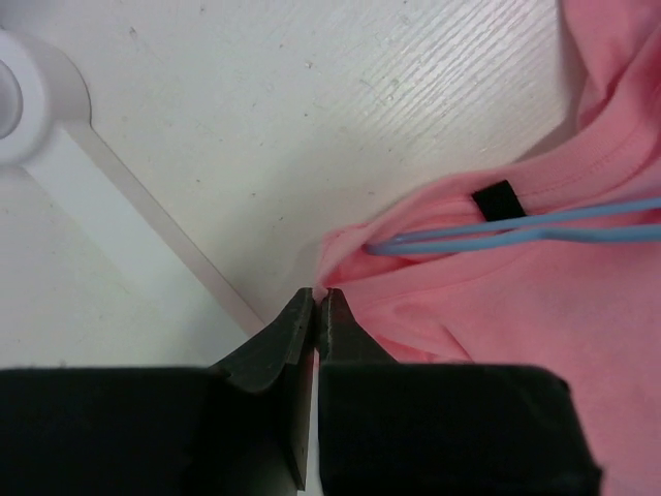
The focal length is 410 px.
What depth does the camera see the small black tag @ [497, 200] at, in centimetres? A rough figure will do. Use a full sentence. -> The small black tag @ [497, 200] has a depth from the camera of 17 centimetres.
